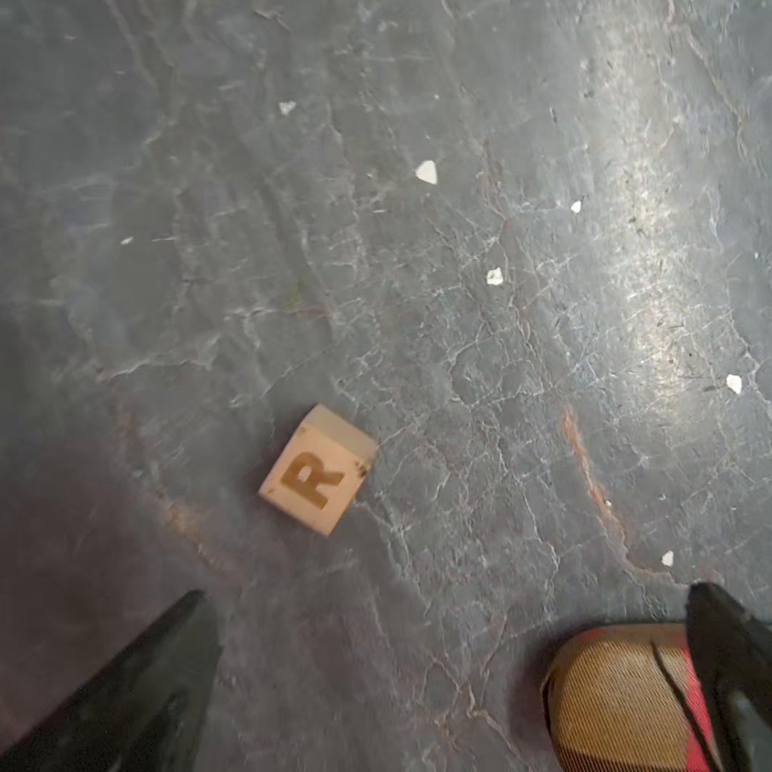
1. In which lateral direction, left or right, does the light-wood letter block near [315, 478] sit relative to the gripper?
left
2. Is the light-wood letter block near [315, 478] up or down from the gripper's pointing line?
down
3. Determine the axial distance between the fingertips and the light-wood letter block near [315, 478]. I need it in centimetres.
7.3
